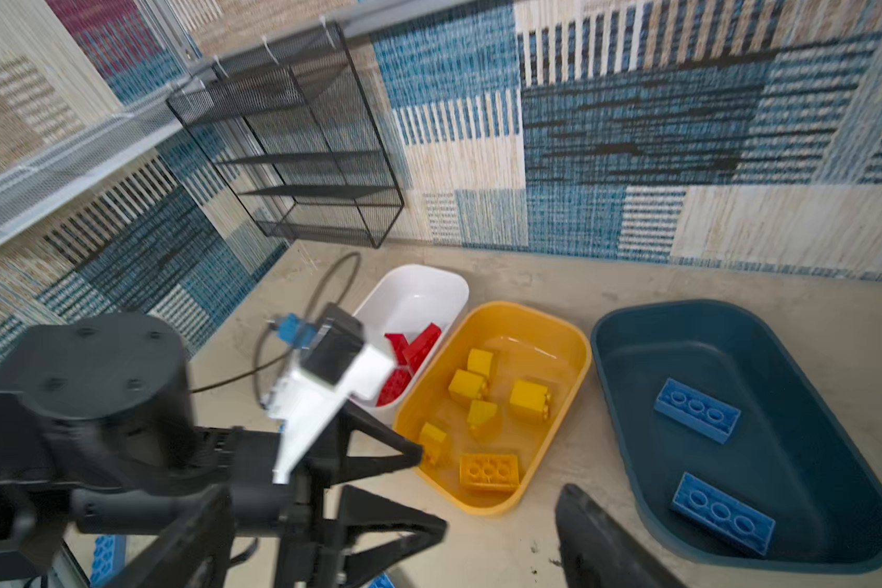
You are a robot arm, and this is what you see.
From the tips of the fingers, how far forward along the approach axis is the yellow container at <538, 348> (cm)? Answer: 35.1
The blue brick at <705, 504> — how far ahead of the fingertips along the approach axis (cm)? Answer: 14.4
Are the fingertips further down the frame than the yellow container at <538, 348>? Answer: yes
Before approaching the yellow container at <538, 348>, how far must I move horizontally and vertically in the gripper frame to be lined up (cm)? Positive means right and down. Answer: [20.4, 18.0]
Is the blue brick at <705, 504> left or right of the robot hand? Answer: right
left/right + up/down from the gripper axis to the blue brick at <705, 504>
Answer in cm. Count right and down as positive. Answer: [28.3, 20.4]
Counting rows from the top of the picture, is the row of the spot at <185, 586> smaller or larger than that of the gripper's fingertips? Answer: larger
